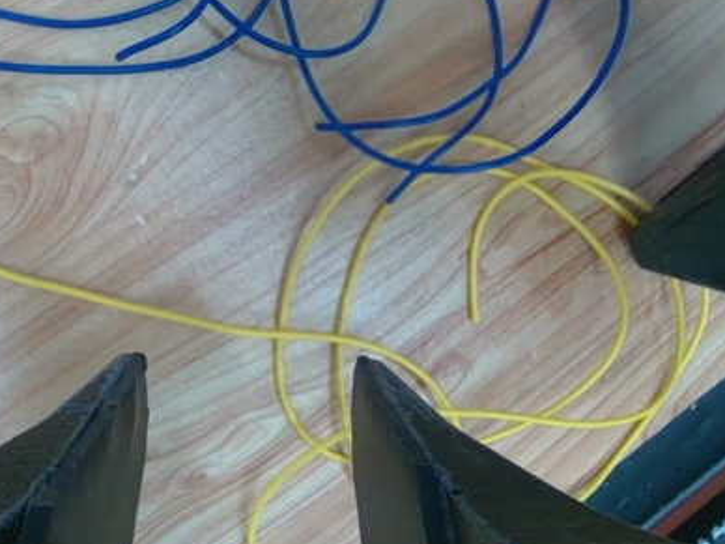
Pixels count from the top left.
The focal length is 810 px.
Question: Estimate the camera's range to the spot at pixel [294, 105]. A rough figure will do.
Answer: 0.20 meters.

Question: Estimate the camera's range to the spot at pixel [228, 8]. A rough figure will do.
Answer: 0.19 meters.

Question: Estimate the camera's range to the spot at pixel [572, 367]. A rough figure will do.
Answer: 0.24 meters.

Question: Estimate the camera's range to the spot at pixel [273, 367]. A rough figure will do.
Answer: 0.20 meters.

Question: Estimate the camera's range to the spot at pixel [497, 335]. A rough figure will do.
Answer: 0.23 meters.

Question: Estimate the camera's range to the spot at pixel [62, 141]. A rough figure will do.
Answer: 0.18 meters.

